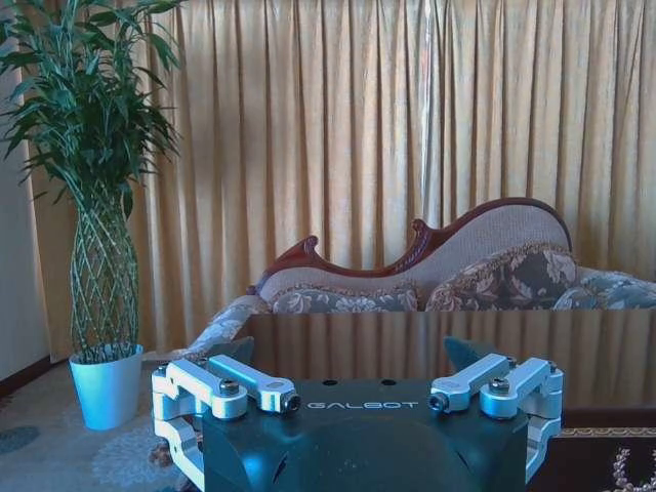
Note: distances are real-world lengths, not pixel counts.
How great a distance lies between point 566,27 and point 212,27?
2.22 meters

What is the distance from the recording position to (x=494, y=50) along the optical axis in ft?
8.36

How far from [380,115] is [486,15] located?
2.987 ft

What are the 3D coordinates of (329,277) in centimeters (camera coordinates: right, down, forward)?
(-0.2, 13.0, 206.6)

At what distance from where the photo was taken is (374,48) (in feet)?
8.21

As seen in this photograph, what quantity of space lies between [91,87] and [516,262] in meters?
2.05

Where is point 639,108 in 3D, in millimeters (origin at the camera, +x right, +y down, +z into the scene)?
(2000, -931, 2594)

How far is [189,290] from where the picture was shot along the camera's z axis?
263.3 centimetres

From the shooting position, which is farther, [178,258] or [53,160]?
[178,258]

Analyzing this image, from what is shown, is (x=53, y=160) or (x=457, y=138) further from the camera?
(x=457, y=138)

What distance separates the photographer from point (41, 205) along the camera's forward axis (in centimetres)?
256.0

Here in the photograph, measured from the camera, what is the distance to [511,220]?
2057 millimetres

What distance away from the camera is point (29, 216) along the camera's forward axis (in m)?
2.54

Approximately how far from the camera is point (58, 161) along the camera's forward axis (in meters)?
1.80

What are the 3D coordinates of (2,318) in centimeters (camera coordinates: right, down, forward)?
(-191.0, 38.8, 233.5)

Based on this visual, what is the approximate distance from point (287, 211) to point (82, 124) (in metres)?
1.22

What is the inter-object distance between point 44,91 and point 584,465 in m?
2.23

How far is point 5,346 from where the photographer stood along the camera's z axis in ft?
7.73

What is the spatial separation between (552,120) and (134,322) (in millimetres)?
2768

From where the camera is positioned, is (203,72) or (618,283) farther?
(203,72)

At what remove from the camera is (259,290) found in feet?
6.83
